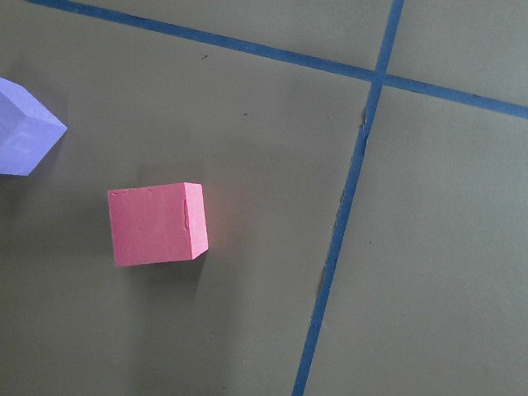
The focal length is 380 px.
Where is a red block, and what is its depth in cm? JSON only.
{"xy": [156, 223], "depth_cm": 29.3}
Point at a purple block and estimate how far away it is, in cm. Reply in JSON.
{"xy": [25, 129], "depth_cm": 31.1}
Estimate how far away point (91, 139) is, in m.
0.36
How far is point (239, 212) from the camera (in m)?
0.36
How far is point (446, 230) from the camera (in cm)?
35.1
